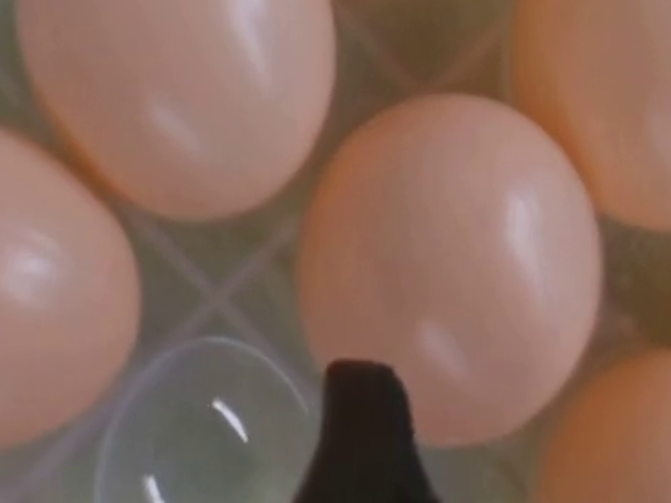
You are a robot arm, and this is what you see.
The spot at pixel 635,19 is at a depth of 5.9 inches.
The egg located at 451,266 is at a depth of 5.8 inches.
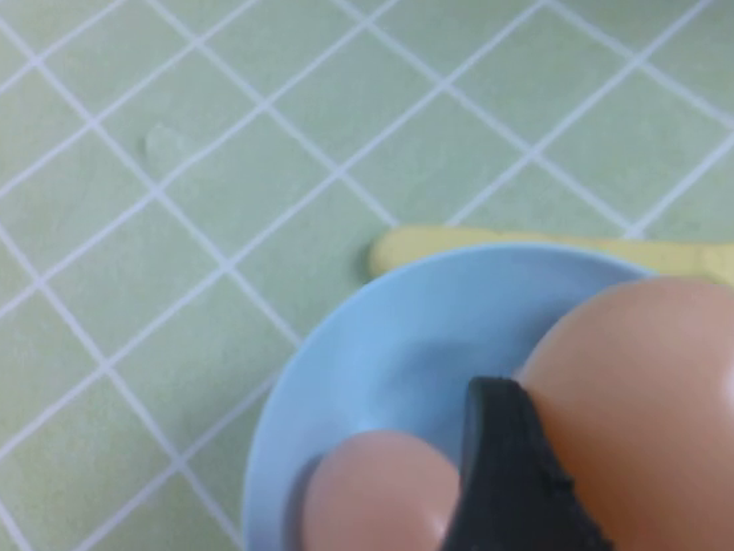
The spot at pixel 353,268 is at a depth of 10.8 inches.
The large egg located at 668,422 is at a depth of 4.0 inches.
